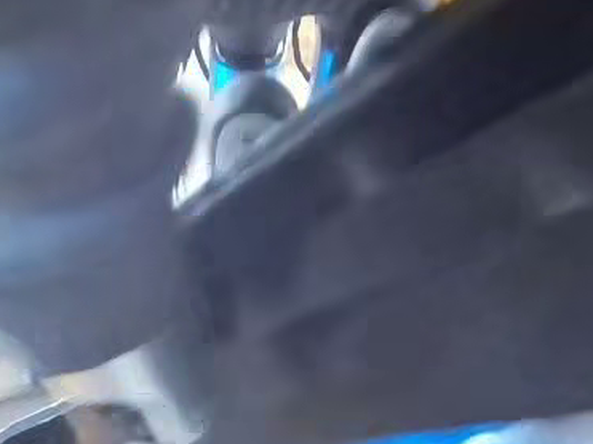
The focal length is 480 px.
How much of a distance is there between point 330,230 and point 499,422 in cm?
4.0

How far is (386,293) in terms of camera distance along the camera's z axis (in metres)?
0.094

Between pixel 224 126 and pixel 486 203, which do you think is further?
pixel 224 126

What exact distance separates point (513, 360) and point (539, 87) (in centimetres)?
4.1

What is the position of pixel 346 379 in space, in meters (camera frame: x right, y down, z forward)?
(0.008, 0.027, 0.085)

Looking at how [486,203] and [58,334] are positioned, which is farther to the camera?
[486,203]

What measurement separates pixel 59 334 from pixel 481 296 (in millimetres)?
70

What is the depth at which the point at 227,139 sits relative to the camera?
0.150 meters

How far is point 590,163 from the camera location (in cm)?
8.2

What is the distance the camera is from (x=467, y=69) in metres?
0.080

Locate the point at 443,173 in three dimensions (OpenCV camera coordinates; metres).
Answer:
(0.024, -0.008, 0.088)

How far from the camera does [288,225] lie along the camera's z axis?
9.1 cm

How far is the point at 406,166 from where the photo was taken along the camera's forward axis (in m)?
0.088

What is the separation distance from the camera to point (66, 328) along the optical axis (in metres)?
0.058

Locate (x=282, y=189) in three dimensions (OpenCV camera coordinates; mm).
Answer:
(-3, -6, 89)

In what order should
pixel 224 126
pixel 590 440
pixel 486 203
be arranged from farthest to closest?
pixel 224 126 → pixel 486 203 → pixel 590 440

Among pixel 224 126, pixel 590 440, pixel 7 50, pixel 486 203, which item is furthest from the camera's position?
pixel 224 126

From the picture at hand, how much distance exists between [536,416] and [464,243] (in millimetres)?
31

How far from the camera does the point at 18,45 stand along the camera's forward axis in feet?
0.125

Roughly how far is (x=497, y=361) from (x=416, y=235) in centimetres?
2.4

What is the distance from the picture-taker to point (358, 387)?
82 mm

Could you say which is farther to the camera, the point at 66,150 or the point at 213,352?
the point at 213,352
